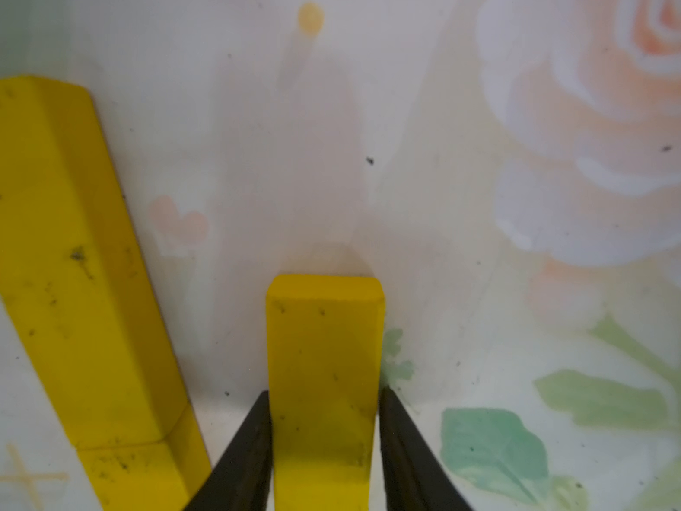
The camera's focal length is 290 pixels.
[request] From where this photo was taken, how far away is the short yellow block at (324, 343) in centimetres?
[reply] 7.5
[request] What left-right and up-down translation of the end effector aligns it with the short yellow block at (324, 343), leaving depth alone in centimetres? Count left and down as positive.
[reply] 0.2, -3.3
